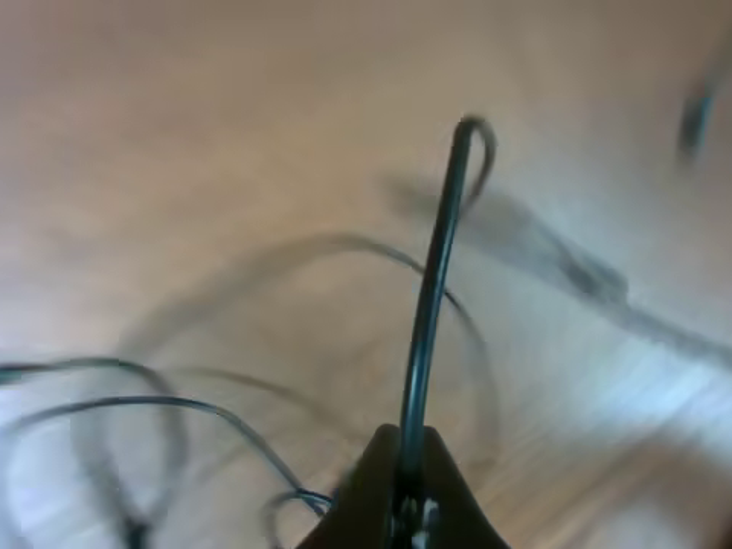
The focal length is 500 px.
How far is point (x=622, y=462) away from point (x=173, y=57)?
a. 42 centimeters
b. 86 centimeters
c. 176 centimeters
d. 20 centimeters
a.
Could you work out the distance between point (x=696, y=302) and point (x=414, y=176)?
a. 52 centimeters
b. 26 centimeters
b.
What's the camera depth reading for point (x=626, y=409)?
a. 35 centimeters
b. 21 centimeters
a.
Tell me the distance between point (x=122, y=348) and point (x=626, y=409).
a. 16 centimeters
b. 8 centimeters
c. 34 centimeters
c.
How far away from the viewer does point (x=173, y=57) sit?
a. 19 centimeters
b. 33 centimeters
b.
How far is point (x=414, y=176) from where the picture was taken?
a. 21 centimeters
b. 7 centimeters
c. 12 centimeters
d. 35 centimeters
d.
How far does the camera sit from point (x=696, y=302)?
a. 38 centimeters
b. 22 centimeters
a.
